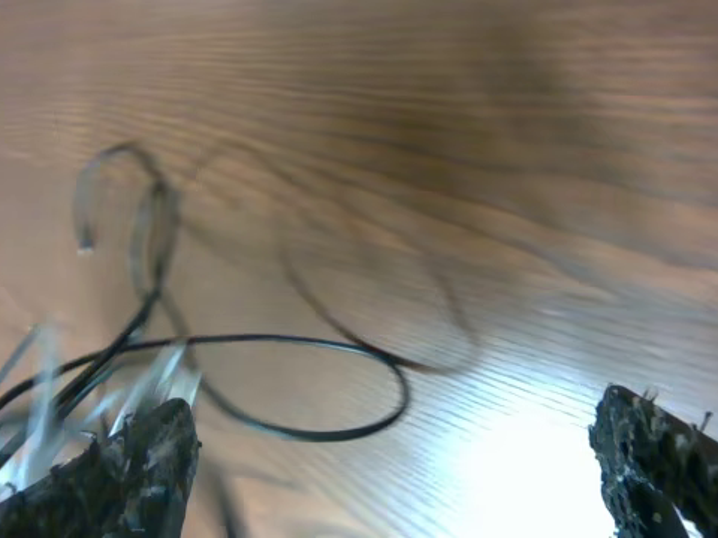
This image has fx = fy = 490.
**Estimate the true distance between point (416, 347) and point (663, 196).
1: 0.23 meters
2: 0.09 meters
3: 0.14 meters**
3

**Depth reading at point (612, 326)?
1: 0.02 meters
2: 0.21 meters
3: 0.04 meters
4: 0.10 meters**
2

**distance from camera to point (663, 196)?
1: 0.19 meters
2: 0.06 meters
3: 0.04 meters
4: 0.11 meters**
1

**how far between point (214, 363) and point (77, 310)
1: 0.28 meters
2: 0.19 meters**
1

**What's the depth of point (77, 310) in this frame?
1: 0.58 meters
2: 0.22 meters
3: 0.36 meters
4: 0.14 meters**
1

